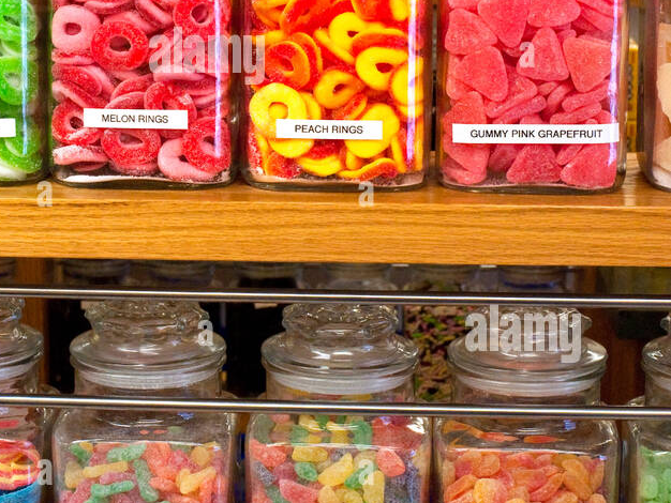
**Question:** I need the length of the jar lid at (528, 350).
**Answer:** Maybe 0.12 meters.

**Question:** depth from camera for the glass candy jar at (533, 23)
**Answer:** 1.69 meters from the camera.

**Question:** Roughly how far is the glass candy jar at (533, 23) from the jar lid at (528, 350) in the actual scene?
**Answer:** About 0.26 meters apart.

